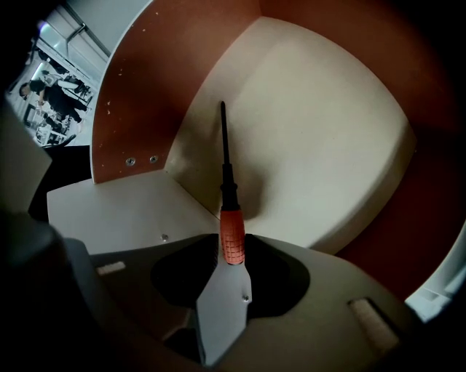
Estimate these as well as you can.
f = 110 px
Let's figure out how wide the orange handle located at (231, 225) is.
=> Probably around 0.018 m.
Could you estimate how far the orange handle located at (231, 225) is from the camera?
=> Somewhere near 0.078 m.
